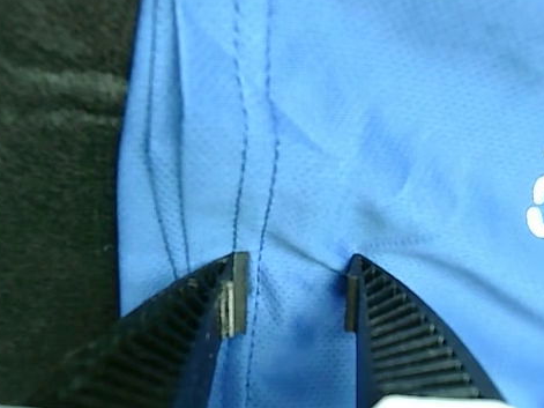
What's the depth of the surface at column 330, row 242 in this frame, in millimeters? 132 mm
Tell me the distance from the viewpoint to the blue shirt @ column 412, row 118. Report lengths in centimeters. 12.6 cm
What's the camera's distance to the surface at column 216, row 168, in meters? 0.121 m
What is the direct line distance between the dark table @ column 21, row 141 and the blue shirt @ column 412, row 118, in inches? 3.7 in
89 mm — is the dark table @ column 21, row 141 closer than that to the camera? no
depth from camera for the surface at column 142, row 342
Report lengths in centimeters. 9.5 cm
